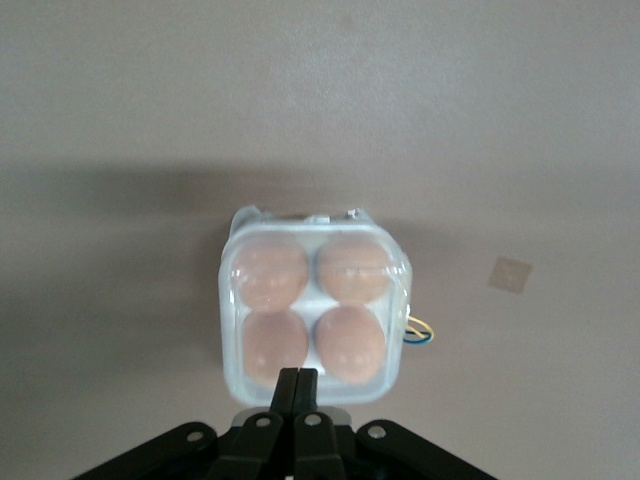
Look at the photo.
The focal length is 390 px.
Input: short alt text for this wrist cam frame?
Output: Gripper over a clear carton of eggs
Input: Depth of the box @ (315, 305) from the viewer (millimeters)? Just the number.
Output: 229
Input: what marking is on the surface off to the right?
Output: a small tan square patch
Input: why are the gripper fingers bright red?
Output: They aren't red, the gripper fingers are black.
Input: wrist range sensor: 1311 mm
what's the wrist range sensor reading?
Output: 1311 mm
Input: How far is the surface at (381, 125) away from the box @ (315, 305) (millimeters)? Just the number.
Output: 116
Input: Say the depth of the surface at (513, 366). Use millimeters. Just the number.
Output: 301
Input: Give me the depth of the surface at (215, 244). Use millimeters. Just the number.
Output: 245
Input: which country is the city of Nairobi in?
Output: Kenya
